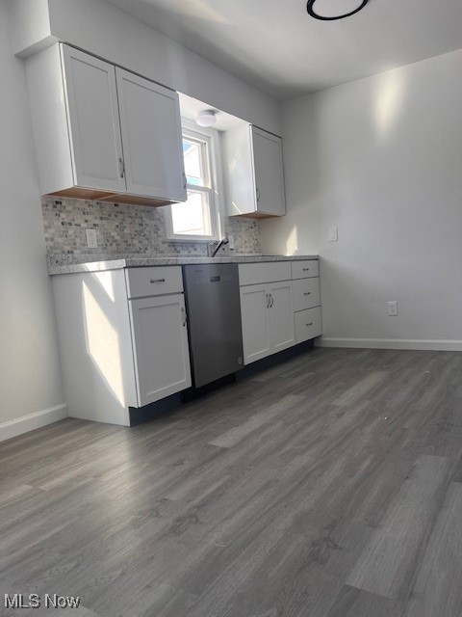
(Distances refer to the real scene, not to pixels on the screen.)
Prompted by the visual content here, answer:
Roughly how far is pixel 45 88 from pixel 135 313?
127 cm

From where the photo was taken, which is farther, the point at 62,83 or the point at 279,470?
the point at 62,83

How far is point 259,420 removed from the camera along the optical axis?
221cm

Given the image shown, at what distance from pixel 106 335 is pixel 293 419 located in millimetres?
1036

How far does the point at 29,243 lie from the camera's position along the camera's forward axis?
7.77 feet

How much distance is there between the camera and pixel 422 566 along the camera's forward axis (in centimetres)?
107

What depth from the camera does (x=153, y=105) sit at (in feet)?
9.00

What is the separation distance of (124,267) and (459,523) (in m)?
1.67

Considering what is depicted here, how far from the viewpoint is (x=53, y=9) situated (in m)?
2.19

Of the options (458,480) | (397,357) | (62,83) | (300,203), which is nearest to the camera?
(458,480)

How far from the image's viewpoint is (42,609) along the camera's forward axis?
1031 millimetres

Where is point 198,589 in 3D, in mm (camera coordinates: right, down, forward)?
(-76, 666, 1051)

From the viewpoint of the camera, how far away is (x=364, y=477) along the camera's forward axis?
154cm

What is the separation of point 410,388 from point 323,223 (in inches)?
76.9

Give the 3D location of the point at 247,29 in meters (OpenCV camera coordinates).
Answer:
(0.11, -1.77, 2.82)

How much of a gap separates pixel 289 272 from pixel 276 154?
48.7 inches

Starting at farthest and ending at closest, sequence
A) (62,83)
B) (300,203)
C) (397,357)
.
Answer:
(300,203) → (397,357) → (62,83)

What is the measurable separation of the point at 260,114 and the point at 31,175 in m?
2.23

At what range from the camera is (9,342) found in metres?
2.27

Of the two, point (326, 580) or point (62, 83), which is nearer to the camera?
point (326, 580)

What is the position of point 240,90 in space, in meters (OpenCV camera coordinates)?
(0.07, -1.78, 3.61)

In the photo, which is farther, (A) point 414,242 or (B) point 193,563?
(A) point 414,242

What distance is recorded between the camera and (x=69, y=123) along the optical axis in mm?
2234
